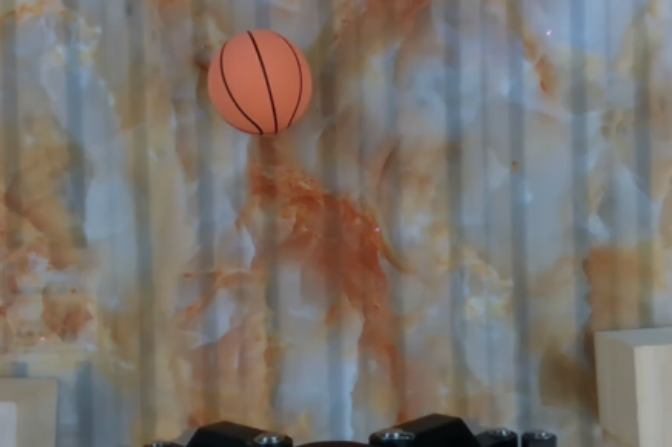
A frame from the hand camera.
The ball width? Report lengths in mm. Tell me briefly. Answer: 58 mm
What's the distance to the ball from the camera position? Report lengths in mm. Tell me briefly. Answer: 388 mm or so.
